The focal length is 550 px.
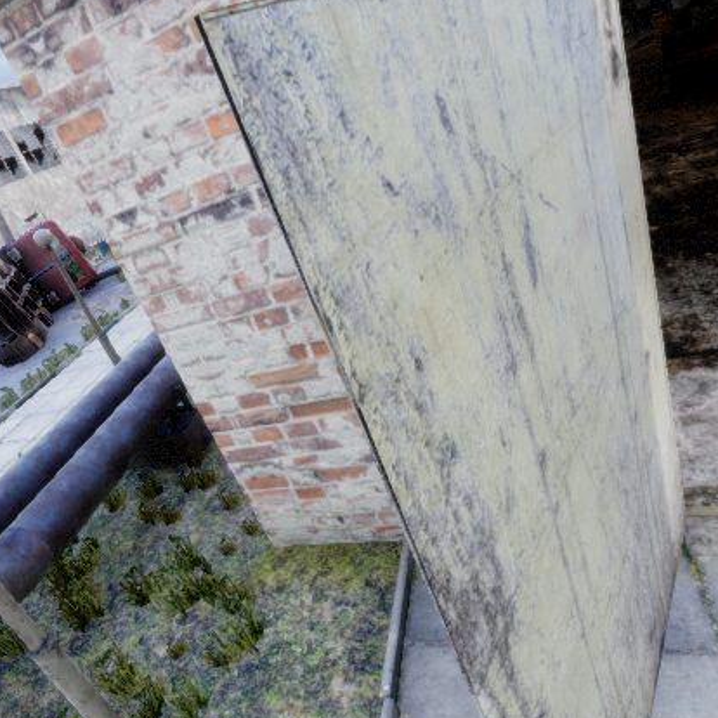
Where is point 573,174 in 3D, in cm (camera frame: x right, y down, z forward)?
(82, -72, 228)

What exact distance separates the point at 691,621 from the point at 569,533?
237cm

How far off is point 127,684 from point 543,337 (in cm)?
463

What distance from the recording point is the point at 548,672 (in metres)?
2.03

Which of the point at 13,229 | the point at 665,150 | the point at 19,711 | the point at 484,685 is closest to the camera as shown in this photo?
the point at 484,685

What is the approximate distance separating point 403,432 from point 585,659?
1713 mm

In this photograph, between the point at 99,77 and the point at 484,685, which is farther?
the point at 99,77

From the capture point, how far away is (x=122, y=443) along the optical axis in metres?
6.22

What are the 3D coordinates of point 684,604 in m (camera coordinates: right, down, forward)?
(2.11, 1.62, 4.01)

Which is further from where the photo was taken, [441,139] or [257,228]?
[257,228]

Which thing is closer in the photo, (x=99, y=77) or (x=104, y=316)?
(x=99, y=77)

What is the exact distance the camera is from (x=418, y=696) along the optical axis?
155 inches

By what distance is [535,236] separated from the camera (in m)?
1.94

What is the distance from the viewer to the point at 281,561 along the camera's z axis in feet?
17.7

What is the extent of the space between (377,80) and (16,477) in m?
6.61

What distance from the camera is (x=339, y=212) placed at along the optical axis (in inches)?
42.5

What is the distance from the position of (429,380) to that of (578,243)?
1295 mm

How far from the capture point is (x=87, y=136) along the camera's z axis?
3.70 metres

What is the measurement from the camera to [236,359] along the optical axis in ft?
14.7

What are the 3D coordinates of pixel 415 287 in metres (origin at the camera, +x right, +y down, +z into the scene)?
(0.12, -0.17, 1.31)

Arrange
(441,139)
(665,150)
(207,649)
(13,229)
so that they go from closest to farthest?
1. (441,139)
2. (207,649)
3. (665,150)
4. (13,229)

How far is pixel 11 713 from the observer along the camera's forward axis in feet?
15.6

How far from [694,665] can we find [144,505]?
19.2 feet
